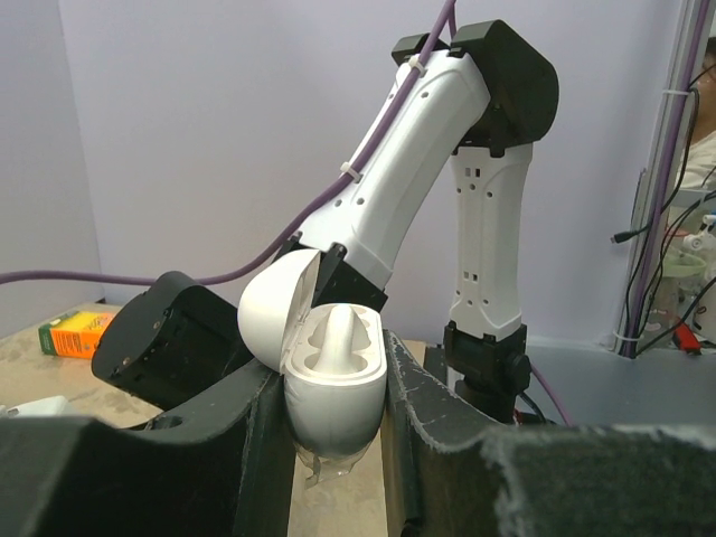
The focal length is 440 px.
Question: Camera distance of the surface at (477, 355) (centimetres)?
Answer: About 46.1 cm.

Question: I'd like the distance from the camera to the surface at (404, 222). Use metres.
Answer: Maybe 0.316 m.

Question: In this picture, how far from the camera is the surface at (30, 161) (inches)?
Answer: Roughly 29.4 in.

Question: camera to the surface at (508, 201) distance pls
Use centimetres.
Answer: Around 39.8 cm.

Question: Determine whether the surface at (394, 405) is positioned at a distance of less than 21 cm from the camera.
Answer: Yes

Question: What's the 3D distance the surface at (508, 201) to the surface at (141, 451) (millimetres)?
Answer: My estimate is 394 mm.

